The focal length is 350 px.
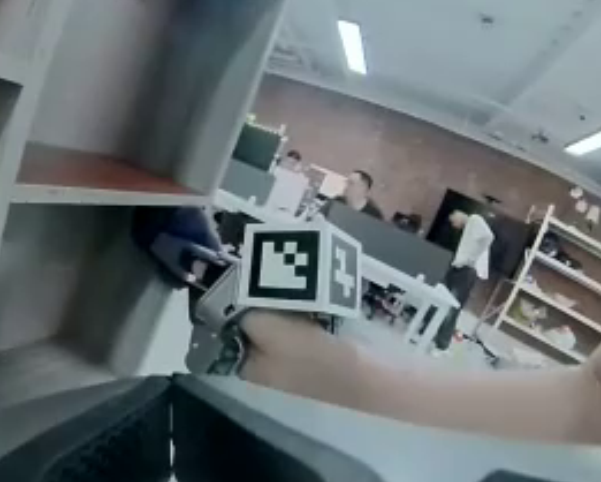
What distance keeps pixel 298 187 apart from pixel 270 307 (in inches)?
91.10

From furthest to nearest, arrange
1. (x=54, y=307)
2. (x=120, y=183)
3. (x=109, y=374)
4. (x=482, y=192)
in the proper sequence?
(x=482, y=192)
(x=109, y=374)
(x=54, y=307)
(x=120, y=183)

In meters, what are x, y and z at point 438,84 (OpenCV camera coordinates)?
(1.781, -1.830, 4.164)

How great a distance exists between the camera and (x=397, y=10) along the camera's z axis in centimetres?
294.6

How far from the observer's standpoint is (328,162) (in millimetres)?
4666

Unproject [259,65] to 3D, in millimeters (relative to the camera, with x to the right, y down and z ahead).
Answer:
(-36, -191, 354)

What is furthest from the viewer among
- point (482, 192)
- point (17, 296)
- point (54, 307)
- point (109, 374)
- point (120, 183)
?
point (482, 192)

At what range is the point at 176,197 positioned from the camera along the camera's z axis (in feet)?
1.027

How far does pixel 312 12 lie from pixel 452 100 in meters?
1.980

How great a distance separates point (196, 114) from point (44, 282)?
0.901ft

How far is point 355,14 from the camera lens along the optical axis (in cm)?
325.7

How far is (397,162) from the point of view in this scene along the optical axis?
4527 millimetres

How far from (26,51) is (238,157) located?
8.121ft

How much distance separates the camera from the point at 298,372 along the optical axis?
9.99 inches

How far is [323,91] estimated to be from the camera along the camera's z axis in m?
4.570

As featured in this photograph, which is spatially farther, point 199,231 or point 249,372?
point 199,231

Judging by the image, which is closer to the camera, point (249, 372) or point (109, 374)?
point (249, 372)

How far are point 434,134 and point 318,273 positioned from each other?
184.89 inches

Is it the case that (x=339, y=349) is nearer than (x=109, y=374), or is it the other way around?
(x=339, y=349)

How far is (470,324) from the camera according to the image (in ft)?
14.141

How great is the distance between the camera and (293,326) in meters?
0.264

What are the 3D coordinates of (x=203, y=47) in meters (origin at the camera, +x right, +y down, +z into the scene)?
(-0.100, -0.226, 0.356)

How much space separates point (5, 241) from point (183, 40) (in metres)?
0.313
